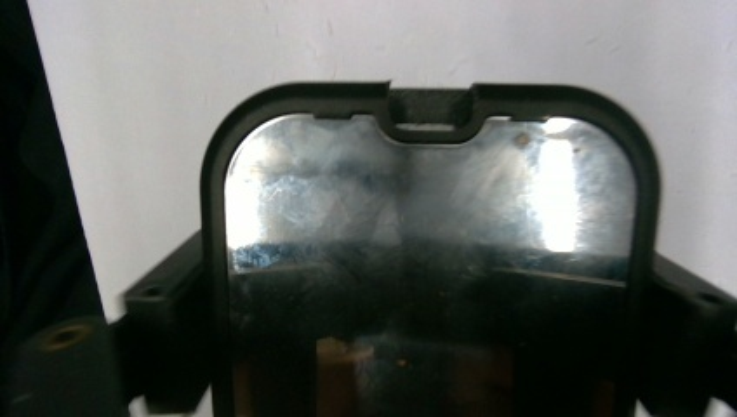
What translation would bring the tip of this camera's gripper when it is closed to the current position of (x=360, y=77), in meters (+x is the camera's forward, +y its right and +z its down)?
(0.033, -0.012, -0.057)

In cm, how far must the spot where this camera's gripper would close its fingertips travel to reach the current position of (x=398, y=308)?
4.3

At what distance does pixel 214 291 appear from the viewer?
71mm

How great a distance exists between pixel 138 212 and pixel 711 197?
9.23 inches

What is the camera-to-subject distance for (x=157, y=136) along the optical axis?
0.152m

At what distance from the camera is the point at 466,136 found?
0.066m

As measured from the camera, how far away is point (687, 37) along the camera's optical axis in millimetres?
143

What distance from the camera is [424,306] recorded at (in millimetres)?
71

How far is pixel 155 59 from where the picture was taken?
0.484 ft

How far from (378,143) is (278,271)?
3.0cm

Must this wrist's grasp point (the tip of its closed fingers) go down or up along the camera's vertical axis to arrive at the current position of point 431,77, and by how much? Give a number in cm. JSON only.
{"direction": "up", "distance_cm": 5.7}

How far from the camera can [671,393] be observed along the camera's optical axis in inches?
2.71

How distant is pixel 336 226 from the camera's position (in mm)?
69

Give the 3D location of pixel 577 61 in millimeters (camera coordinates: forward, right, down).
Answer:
(145, 81, -57)

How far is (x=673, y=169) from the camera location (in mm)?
150

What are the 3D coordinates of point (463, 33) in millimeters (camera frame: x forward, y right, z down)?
(143, 36, -66)

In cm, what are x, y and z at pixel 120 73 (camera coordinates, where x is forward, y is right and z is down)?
(14.9, -9.8, -5.3)

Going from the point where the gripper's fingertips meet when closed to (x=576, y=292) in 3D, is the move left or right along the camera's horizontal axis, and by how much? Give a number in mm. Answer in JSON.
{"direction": "right", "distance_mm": 31}

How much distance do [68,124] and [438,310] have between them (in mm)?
166

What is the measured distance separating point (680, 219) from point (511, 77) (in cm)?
9.1

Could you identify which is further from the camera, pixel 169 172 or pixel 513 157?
pixel 169 172

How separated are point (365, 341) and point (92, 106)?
0.151 meters

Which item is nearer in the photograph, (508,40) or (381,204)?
(381,204)

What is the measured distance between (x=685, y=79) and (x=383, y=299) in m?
0.156
